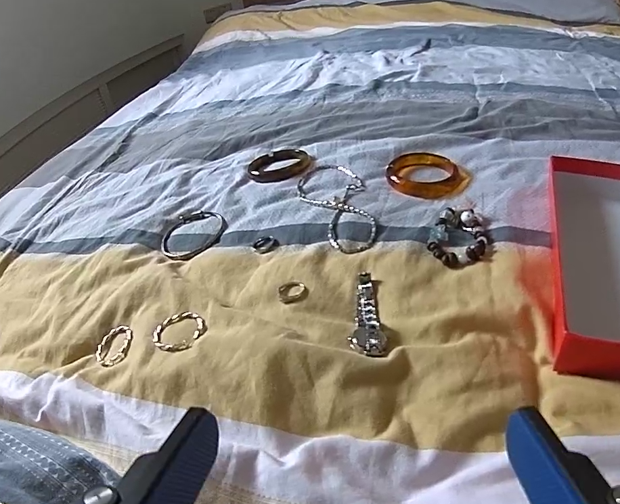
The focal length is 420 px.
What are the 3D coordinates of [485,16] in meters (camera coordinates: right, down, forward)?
(0.554, -0.815, 1.148)

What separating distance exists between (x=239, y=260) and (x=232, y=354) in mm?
116

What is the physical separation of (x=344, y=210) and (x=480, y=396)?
21.6cm

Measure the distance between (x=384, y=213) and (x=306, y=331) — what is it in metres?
0.143

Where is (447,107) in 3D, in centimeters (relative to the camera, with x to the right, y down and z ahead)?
(19.0, -21.0, 54.6)

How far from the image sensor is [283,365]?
0.792ft

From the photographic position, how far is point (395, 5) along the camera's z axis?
1.294m

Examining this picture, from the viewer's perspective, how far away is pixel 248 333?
266mm

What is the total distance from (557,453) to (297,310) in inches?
8.75

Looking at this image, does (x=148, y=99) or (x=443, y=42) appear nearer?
(x=443, y=42)

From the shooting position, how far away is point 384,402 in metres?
0.218

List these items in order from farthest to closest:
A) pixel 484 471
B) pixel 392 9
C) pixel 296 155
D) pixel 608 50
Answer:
pixel 392 9 > pixel 608 50 > pixel 296 155 > pixel 484 471

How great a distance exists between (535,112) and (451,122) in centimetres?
12.9

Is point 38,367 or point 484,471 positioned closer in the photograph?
point 484,471

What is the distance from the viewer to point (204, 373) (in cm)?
25.0

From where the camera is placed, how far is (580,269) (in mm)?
262

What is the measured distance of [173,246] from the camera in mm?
412

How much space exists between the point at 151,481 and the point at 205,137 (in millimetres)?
611

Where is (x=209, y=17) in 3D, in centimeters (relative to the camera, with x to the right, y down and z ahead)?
(-57.3, -126.8, 195.1)

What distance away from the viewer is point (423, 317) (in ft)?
0.859

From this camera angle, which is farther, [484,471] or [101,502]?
[484,471]

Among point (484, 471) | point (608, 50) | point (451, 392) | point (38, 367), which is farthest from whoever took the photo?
point (608, 50)

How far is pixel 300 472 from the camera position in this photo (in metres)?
0.187
